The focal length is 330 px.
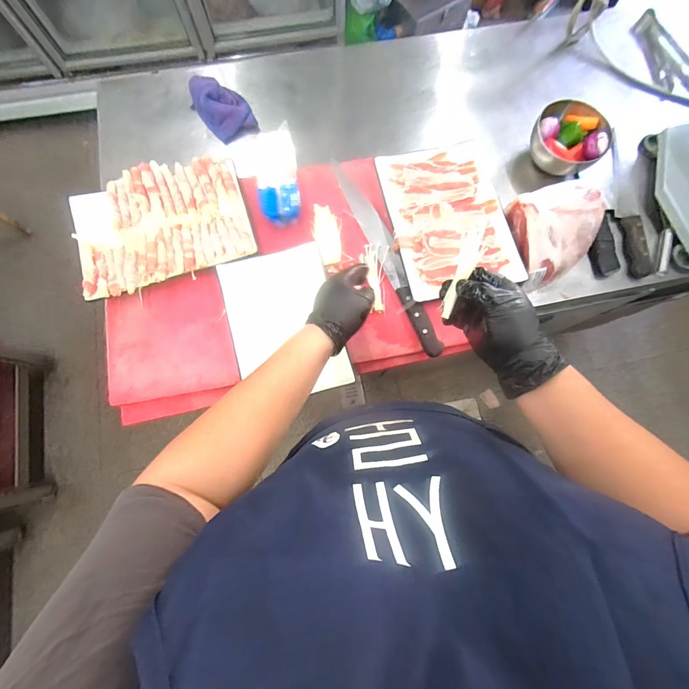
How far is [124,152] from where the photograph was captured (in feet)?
2.25

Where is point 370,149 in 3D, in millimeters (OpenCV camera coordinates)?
(57, -425, 720)

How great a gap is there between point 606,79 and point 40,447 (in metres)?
2.06

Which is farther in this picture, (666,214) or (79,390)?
(79,390)

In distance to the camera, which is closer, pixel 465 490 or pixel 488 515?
pixel 488 515

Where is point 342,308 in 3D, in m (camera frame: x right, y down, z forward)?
(-0.003, -0.045, 0.411)

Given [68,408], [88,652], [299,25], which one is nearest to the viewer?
[88,652]

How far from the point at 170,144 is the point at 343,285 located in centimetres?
56.8

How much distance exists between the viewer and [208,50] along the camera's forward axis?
4.621 ft

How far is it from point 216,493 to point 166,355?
0.33m

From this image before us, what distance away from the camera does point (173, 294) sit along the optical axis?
0.56m

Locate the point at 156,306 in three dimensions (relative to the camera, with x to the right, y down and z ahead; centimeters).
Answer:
(-32.2, -6.5, 56.7)

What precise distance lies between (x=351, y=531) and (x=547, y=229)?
1.896 feet

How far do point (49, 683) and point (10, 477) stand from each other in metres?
1.41

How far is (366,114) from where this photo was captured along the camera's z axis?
2.432ft

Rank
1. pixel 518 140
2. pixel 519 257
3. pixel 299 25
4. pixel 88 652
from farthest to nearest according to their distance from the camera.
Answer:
pixel 299 25
pixel 518 140
pixel 519 257
pixel 88 652

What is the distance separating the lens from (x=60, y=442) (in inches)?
50.80

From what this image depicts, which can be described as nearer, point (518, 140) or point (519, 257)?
point (519, 257)

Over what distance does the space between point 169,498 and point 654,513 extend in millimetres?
408

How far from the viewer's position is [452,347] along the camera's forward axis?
22.55 inches

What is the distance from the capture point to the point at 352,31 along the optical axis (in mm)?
1541

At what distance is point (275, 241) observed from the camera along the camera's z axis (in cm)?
59.6

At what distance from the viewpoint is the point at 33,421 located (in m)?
1.23
